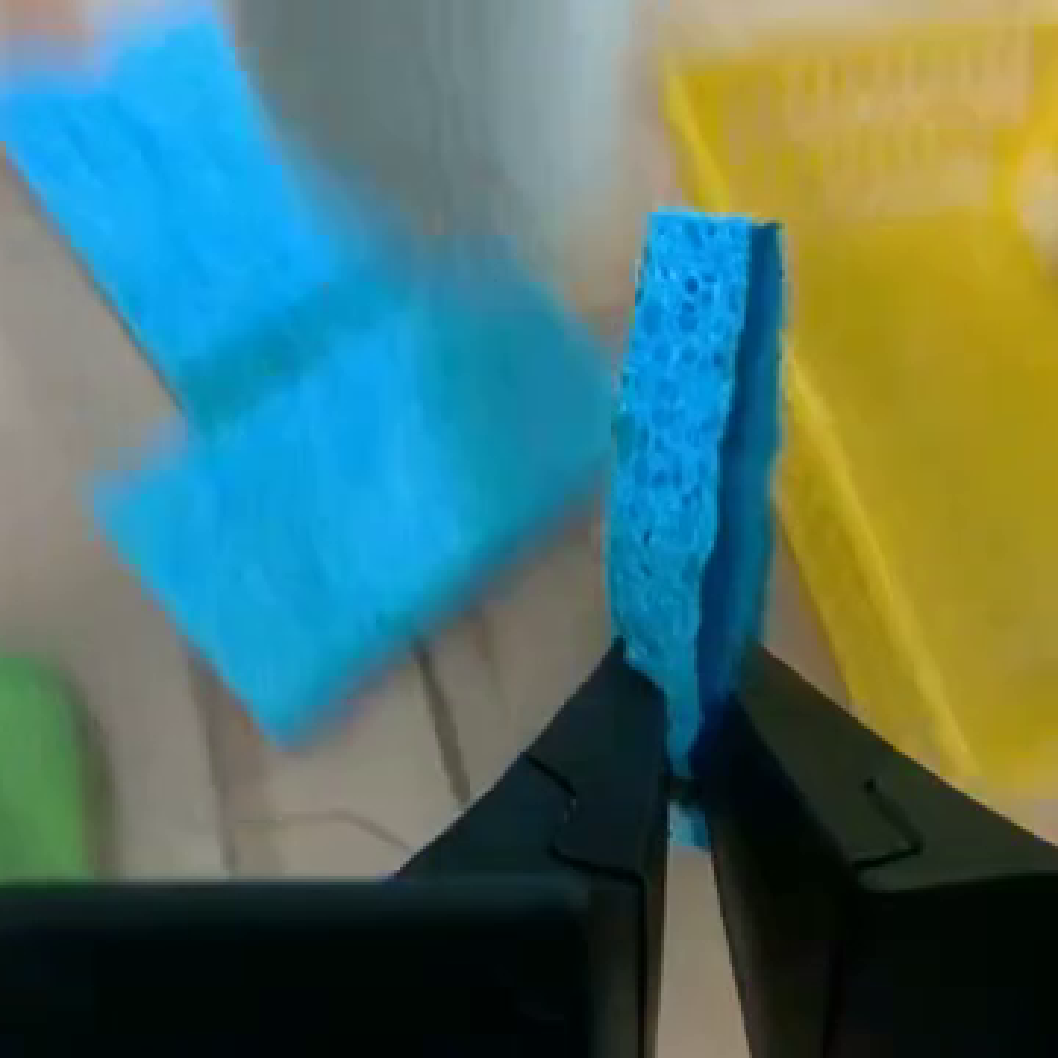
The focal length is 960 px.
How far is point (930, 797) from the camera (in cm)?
6.8
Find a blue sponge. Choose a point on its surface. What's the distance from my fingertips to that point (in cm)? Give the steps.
Where the fingertips would meet: at (699, 683), depth ≈ 10.9 cm
Blue sponge: at (695, 442), depth ≈ 8.3 cm
Forward = object depth − fingertip depth = 8.3 − 10.9 = -2.6 cm
Right of the fingertips ≈ -0.3 cm
Down from the fingertips ≈ -2.5 cm
Total distance = √(forward² + right² + down²) = √((-2.6)² + (-0.3)² + (-2.5)²) = 3.6 cm
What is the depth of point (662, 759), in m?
0.076
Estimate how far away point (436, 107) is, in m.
0.251
